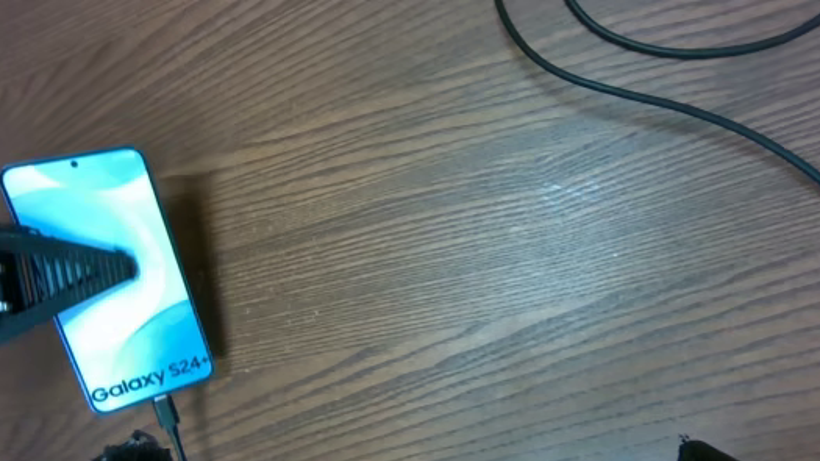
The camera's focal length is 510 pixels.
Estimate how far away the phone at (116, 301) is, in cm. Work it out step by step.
Actual size ≈ 15.2 cm
Edge pixels: (67, 157), (150, 398)
Size in pixels = √((150 - 67)² + (398 - 157)²) = 255 px
Depth = focal length × actual size / size in pixels = 510 × 15.2 / 255 = 30.4 cm
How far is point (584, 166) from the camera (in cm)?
30.4
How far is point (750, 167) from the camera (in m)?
0.281
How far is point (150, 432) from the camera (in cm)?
38.2
